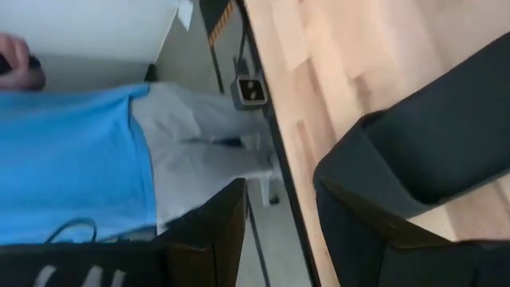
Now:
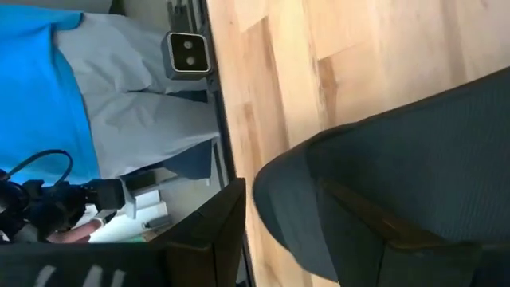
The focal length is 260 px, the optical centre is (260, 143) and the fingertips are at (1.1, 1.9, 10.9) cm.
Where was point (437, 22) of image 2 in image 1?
[428, 43]
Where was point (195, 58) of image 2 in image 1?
[255, 94]
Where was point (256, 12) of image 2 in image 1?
[300, 56]
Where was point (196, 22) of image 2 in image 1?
[251, 71]
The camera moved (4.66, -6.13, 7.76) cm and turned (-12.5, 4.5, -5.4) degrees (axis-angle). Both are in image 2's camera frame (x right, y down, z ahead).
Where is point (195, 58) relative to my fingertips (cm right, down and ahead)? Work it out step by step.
Same point in image 1: (255, 94)
Lens distortion: small
Without the rotation = (255, 94) rotated by (12.5, -4.5, 5.4) degrees = (241, 30)
Disparity in x = 241 - 195 = 46 px
Pixels from centre = 241 - 260 = -19 px
Depth = (focal length · move right - pixels from centre · move ahead) / disparity = (260 · 4.66 - (-19) · 7.76) / 46 = (1211.6 - (-147.44)) / 46 = 1359.04 / 46 = 29.5 cm
Right of the camera = (x - centre x) · depth / focal length = (195 - 260) · 29.5 / 260 = -7.4 cm
Down from the camera = (y - centre y) · depth / focal length = (58 - 143) · 29.5 / 260 = -9.6 cm
Offset = (right, down, depth) - fingertips = (-7.4, -9.6, 29.5) - (1.1, 1.9, 10.9) = (-8.5, -11.5, 18.6) cm
Between the fingers? no
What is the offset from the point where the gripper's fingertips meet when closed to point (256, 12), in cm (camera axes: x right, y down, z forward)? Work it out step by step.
Same point in image 1: (300, 56)
Lens distortion: small
Without the rotation = (300, 56) rotated by (12.5, -4.5, 5.4) degrees = (294, -8)
Disparity in x = 294 - 256 = 38 px
Pixels from centre = 294 - 260 = 34 px
Depth = (focal length · move right - pixels from centre · move ahead) / disparity = (260 · 4.66 - 34 · 7.76) / 38 = (1211.6 - 263.84) / 38 = 947.76 / 38 = 24.9 cm
Right of the camera = (x - centre x) · depth / focal length = (256 - 260) · 24.9 / 260 = -0.4 cm
Down from the camera = (y - centre y) · depth / focal length = (12 - 143) · 24.9 / 260 = -12.5 cm
Offset = (right, down, depth) - fingertips = (-0.4, -12.5, 24.9) - (1.1, 1.9, 10.9) = (-1.5, -14.4, 14.0) cm
Between the fingers? no
